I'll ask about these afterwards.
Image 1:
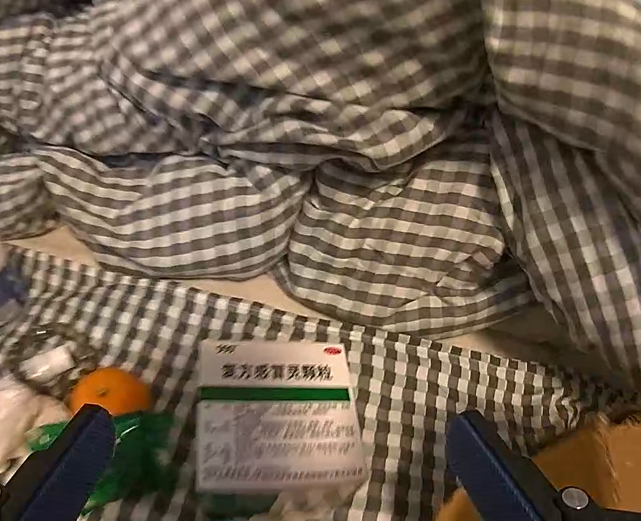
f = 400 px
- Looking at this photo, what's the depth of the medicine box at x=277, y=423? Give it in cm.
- Seen from the camera, the medicine box at x=277, y=423 lies at a depth of 16.8 cm.
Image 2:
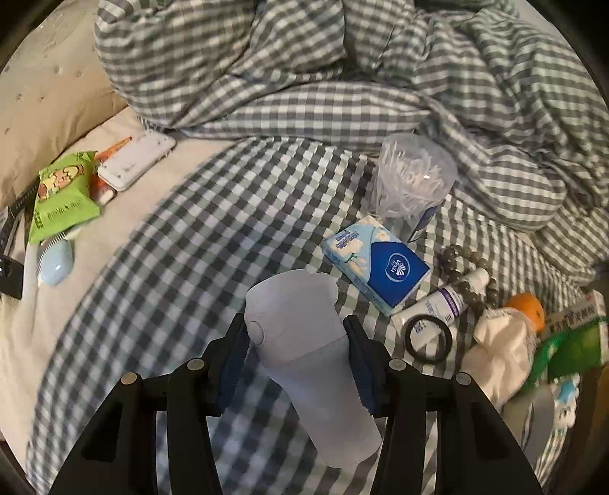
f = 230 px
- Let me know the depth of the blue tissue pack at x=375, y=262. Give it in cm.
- The distance from the camera to the blue tissue pack at x=375, y=262 is 16.5 cm.
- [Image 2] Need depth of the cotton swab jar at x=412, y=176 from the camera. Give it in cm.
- By my estimate, the cotton swab jar at x=412, y=176 is 14.7 cm from the camera.
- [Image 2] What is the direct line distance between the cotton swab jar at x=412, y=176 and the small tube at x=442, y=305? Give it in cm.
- A straight line from the cotton swab jar at x=412, y=176 to the small tube at x=442, y=305 would be 10.3 cm long.
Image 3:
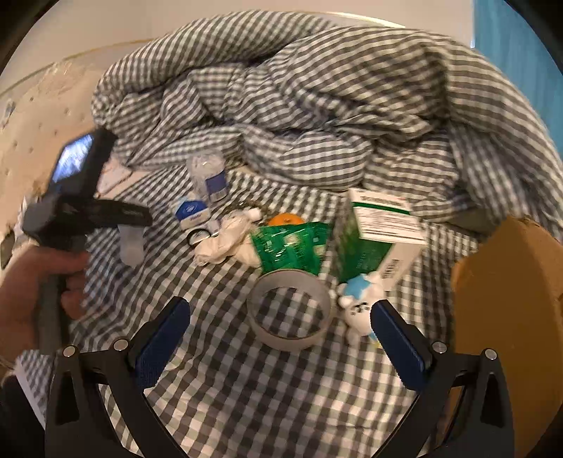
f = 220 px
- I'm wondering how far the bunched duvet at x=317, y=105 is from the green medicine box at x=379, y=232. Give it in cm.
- The real-world distance between the green medicine box at x=379, y=232 and the bunched duvet at x=317, y=105 is approximately 24.4 cm.
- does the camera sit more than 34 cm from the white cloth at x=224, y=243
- No.
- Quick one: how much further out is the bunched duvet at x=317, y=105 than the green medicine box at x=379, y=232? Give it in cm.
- Behind the green medicine box at x=379, y=232, at a greater camera distance, sits the bunched duvet at x=317, y=105, by 12.0 cm.
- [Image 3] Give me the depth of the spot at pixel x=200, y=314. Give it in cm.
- The depth of the spot at pixel x=200, y=314 is 20.8 cm.
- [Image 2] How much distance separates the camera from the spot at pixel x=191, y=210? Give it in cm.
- Seen from the camera, the spot at pixel x=191, y=210 lies at a depth of 18.8 cm.
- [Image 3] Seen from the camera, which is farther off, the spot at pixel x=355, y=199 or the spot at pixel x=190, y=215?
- In terms of distance to the camera, between the spot at pixel x=355, y=199 and the spot at pixel x=190, y=215 the larger belongs to the spot at pixel x=190, y=215.
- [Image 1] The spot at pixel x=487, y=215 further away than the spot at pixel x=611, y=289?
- Yes.
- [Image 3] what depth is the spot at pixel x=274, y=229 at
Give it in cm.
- From the lens, the spot at pixel x=274, y=229 is about 24.1 cm away.
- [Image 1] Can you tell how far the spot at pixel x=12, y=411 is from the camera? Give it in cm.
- The z-distance from the camera to the spot at pixel x=12, y=411 is 17.3 cm.
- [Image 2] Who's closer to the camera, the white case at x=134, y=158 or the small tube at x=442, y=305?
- Weighing the white case at x=134, y=158 against the small tube at x=442, y=305 for camera distance, the nearer is the small tube.
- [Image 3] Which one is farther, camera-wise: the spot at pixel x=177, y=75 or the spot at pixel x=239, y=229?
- Depth comparison of the spot at pixel x=177, y=75 and the spot at pixel x=239, y=229: the farther is the spot at pixel x=177, y=75.
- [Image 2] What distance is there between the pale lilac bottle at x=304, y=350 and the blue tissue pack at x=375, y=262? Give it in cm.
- The Euclidean distance from the pale lilac bottle at x=304, y=350 to the blue tissue pack at x=375, y=262 measures 9.9 cm.
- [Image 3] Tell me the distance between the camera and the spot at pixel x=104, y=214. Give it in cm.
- Along the camera's viewing axis, the spot at pixel x=104, y=214 is 14.4 cm out.
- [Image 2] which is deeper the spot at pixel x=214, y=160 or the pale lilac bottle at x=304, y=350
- From the camera's viewpoint, the farther of the spot at pixel x=214, y=160 and the pale lilac bottle at x=304, y=350 is the spot at pixel x=214, y=160.
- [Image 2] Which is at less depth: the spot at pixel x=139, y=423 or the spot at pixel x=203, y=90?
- Of the spot at pixel x=139, y=423 and the spot at pixel x=203, y=90, nearest the camera position is the spot at pixel x=139, y=423.
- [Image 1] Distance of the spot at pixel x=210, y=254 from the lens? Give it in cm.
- The spot at pixel x=210, y=254 has a depth from the camera of 32.1 cm.
